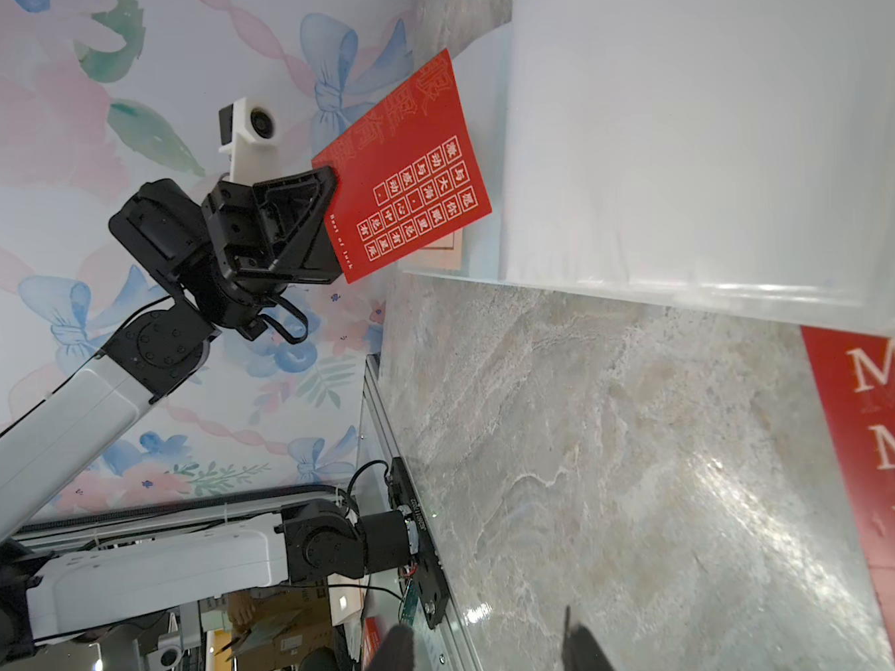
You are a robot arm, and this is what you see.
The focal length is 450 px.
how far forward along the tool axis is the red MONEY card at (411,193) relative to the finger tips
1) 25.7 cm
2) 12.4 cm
1
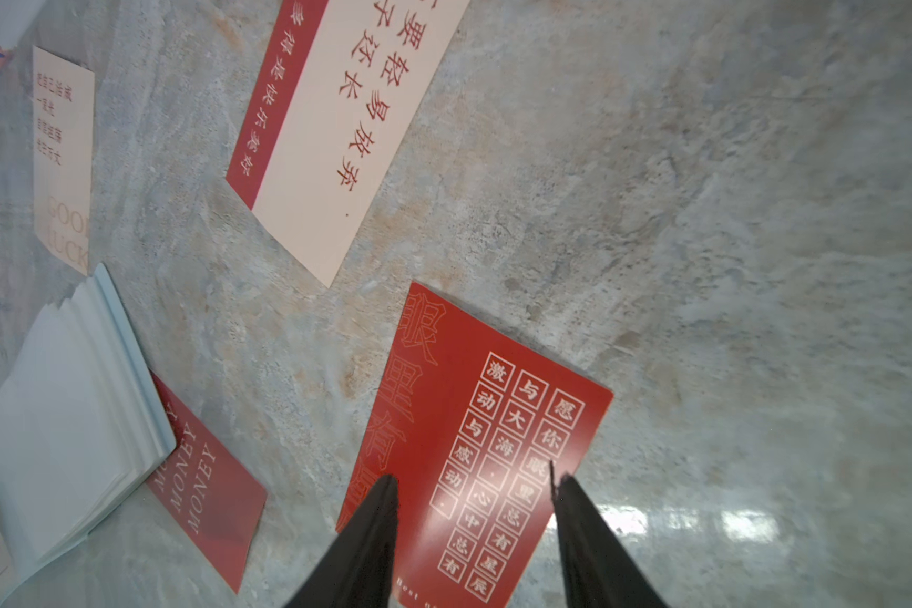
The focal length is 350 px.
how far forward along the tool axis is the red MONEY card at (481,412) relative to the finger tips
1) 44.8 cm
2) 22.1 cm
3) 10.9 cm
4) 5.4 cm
4
